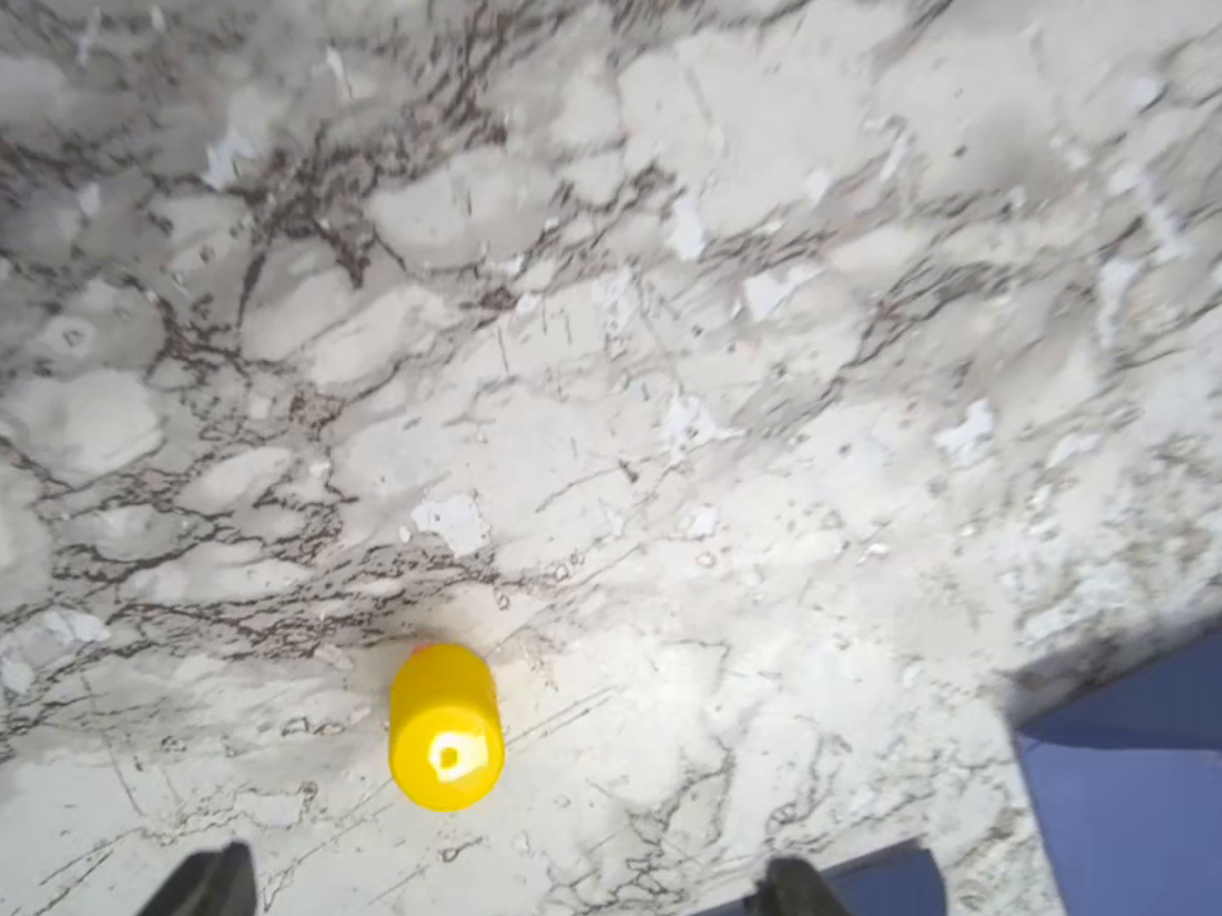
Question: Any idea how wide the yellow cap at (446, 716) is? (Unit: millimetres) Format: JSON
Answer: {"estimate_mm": 23}

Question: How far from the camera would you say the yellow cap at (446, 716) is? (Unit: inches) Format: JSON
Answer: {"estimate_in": 7.0}

